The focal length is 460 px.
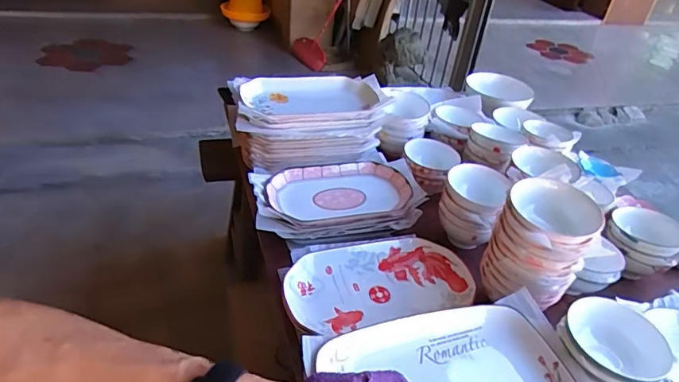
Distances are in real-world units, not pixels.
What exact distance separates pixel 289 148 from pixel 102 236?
3.573 ft

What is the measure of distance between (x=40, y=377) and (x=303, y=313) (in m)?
0.413

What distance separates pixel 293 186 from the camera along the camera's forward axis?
2.975 feet

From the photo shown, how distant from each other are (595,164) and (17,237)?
184.1cm

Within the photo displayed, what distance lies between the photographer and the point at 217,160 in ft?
3.535

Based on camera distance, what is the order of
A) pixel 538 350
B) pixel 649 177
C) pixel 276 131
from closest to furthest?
1. pixel 538 350
2. pixel 276 131
3. pixel 649 177

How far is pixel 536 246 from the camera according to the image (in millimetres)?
637

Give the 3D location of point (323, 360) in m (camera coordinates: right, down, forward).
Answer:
(-0.019, 0.199, 0.542)

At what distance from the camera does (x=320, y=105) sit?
1067mm

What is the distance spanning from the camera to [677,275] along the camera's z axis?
0.926 m

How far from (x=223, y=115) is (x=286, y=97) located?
124.3 cm

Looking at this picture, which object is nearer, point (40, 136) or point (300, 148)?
point (300, 148)

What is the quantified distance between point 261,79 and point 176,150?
1135 millimetres

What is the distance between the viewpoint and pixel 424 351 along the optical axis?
23.41 inches

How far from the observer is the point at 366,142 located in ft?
3.309

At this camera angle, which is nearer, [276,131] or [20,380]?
[20,380]

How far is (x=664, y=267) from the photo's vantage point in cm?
81.3

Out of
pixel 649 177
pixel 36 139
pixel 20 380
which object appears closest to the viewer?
pixel 20 380

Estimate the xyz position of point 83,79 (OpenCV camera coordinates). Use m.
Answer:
(-1.271, -0.554, 2.284)

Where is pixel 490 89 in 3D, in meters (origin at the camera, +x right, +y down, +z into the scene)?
(0.455, -0.305, 1.385)

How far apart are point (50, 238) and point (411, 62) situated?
1892 mm

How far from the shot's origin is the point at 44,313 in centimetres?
35.4

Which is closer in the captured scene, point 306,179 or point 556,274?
point 556,274
